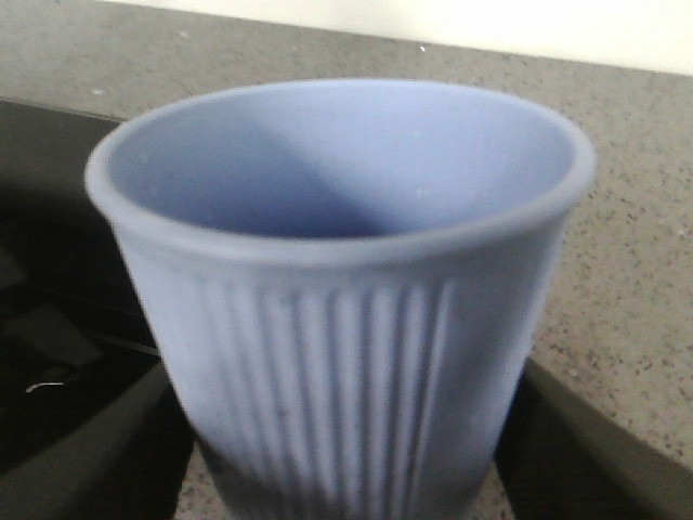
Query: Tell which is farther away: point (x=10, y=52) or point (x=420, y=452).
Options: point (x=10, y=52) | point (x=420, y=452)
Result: point (x=10, y=52)
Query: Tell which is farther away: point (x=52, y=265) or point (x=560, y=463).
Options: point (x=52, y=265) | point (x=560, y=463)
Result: point (x=52, y=265)
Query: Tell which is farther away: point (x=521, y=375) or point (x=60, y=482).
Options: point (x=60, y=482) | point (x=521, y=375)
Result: point (x=521, y=375)
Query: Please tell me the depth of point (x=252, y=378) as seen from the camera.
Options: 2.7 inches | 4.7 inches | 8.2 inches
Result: 2.7 inches
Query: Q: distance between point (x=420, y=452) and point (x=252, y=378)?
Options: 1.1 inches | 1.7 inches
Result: 1.1 inches
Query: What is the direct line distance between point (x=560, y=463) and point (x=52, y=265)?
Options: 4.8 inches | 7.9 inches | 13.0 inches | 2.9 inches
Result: 7.9 inches
